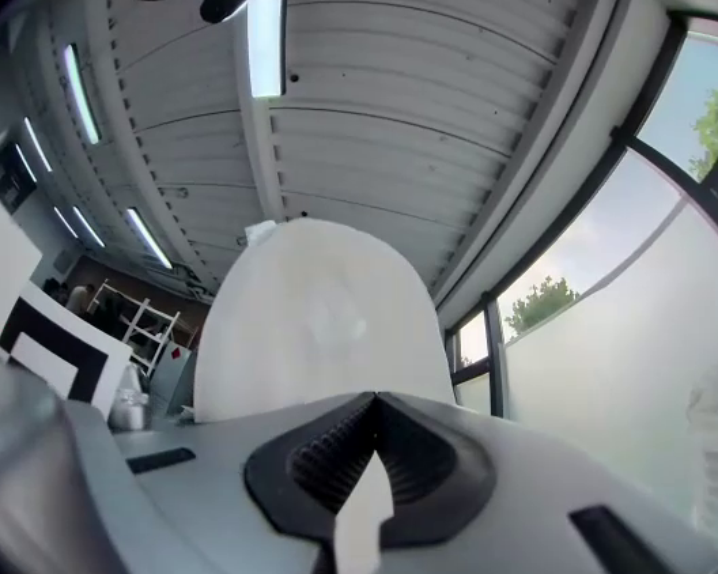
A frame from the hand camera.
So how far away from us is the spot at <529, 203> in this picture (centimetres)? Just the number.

97.1

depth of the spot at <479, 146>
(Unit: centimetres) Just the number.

103.8

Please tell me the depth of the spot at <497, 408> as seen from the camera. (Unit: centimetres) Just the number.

113.5

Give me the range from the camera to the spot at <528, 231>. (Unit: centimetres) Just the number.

112.3

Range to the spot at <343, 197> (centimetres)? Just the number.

161.3

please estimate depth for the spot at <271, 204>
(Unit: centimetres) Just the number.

159.9

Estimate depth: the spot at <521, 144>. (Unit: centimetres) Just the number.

89.3

